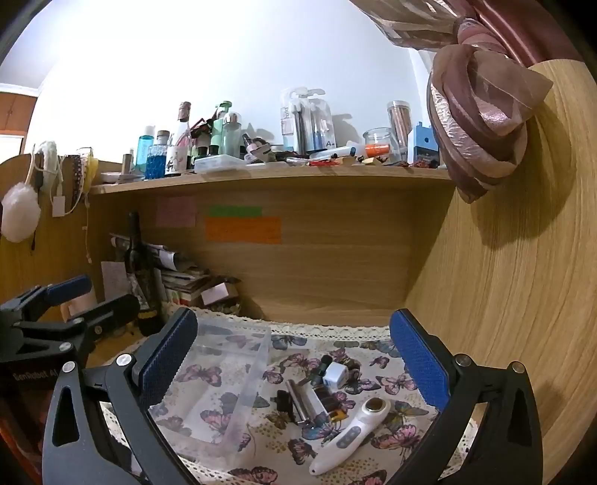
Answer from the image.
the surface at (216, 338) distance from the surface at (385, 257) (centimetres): 42.7
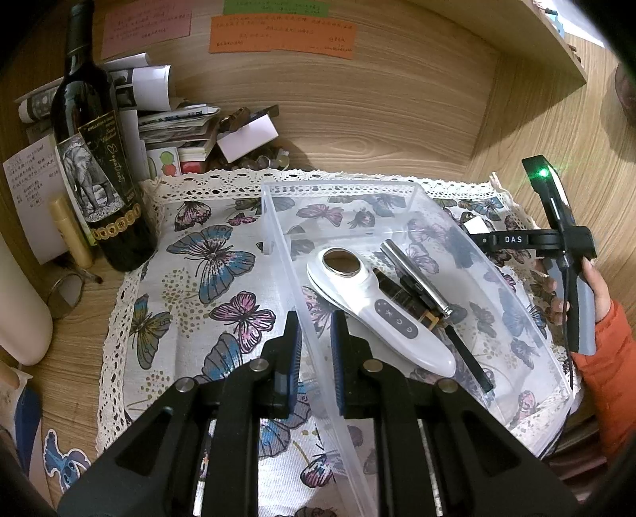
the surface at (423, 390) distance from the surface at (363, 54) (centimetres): 40.3
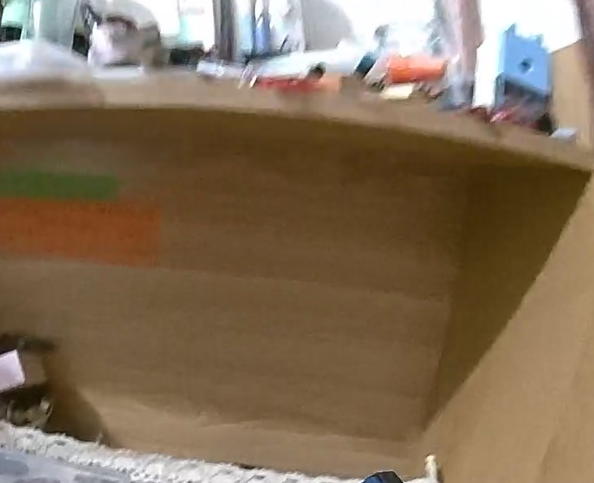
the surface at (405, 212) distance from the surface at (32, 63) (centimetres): 37.2
